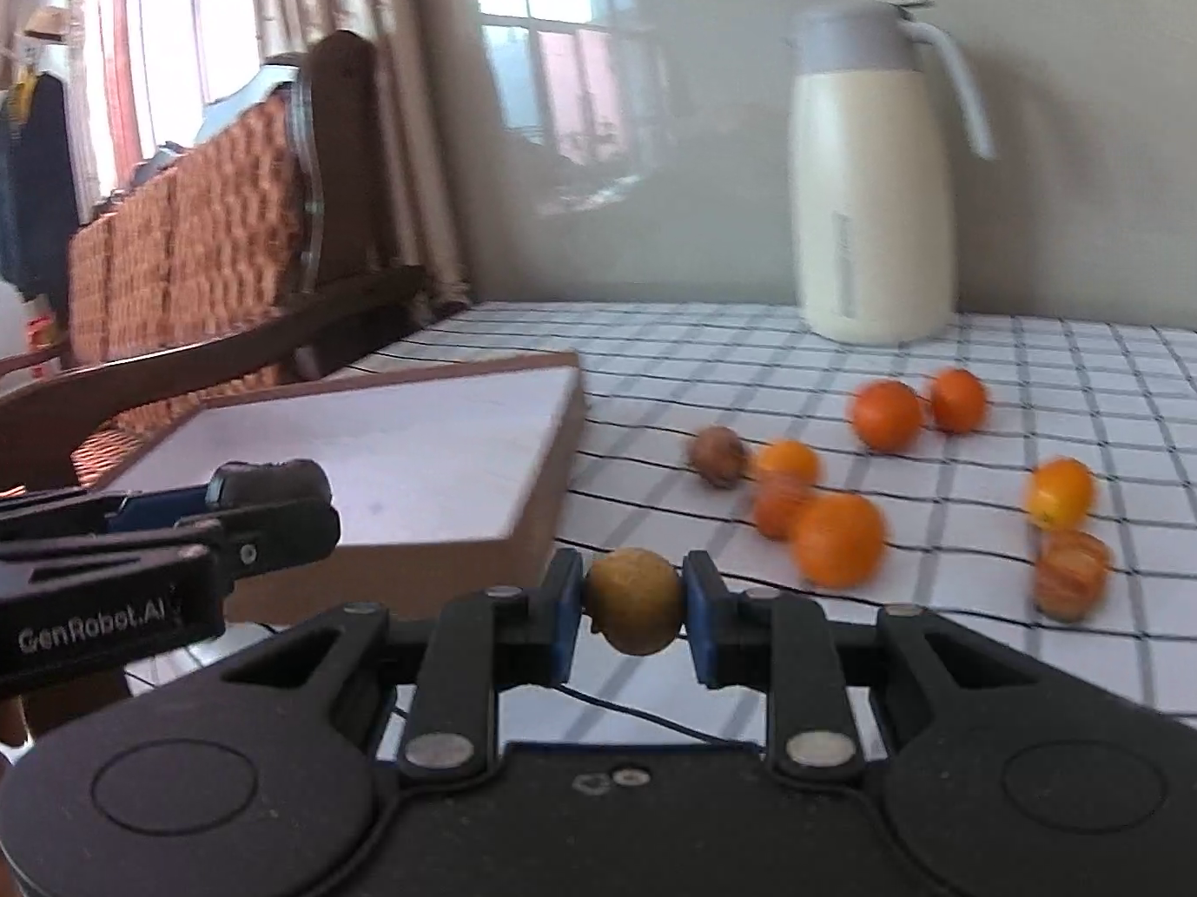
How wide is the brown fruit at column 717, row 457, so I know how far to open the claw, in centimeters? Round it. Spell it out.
three centimetres
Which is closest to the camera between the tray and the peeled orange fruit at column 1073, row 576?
the peeled orange fruit
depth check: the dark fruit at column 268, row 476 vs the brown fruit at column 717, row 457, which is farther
the brown fruit
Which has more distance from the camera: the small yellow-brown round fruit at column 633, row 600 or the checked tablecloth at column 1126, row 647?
the checked tablecloth
